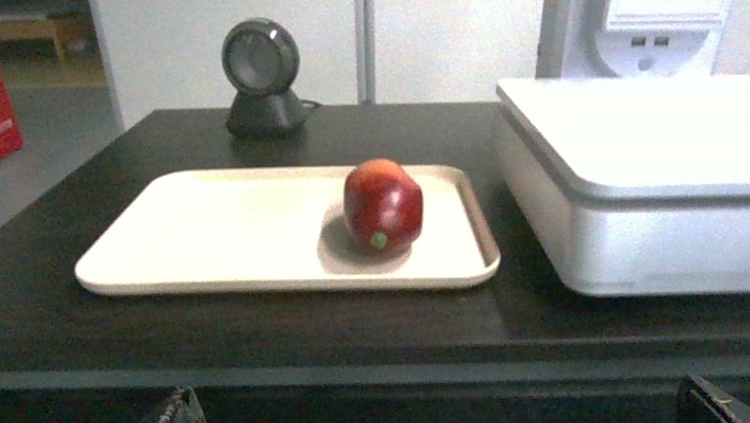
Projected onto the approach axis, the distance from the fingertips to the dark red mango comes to 30.1 cm.
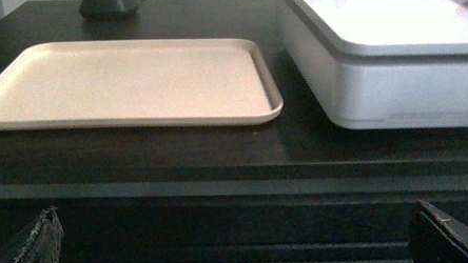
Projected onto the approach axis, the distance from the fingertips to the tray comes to 37.0 cm.
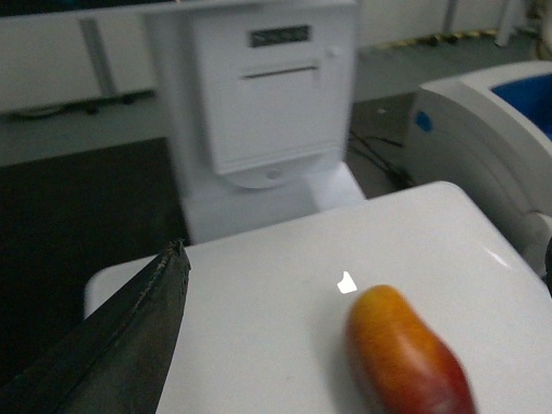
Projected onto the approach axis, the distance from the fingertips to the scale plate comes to 13.7 cm.
